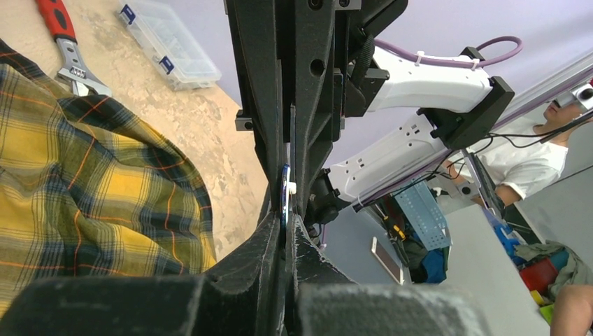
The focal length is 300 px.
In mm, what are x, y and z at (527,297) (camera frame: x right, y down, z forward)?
(1578, 891, 2070)

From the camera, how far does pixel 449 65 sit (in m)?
0.381

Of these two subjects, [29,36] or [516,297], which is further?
[516,297]

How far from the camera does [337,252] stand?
0.730 meters

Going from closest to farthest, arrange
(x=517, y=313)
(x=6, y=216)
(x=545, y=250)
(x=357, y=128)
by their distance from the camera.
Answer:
(x=6, y=216)
(x=357, y=128)
(x=517, y=313)
(x=545, y=250)

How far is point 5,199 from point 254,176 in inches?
16.12

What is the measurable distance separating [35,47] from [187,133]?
239 mm

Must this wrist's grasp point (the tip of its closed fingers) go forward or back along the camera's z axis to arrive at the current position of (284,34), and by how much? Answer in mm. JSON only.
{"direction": "forward", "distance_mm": 21}

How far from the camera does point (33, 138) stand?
331 millimetres

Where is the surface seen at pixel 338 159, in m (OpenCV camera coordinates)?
(0.112, -0.027, 0.882)

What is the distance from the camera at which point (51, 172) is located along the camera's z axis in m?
0.320

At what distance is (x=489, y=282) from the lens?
2190 mm

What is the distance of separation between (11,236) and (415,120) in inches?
20.51

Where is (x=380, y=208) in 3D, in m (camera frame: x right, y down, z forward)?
(0.294, 0.144, 1.113)

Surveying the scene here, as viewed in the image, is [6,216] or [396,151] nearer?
[6,216]

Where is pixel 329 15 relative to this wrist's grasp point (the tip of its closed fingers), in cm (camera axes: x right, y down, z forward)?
(2.3, -10.4, 0.7)

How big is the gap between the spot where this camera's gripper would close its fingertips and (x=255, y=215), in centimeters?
44.9

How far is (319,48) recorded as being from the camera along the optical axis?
0.160 metres

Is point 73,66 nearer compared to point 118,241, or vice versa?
point 118,241

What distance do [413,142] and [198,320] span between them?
488 mm

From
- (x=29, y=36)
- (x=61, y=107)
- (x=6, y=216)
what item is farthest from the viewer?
(x=29, y=36)

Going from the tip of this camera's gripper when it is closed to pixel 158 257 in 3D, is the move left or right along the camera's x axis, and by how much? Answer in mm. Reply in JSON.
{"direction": "left", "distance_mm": 164}

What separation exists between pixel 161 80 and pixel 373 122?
517mm

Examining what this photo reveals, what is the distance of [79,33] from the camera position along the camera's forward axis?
0.495 meters

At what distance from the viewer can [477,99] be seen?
39.8cm

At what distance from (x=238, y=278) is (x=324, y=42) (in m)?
0.131

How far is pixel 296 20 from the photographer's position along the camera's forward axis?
0.519 feet
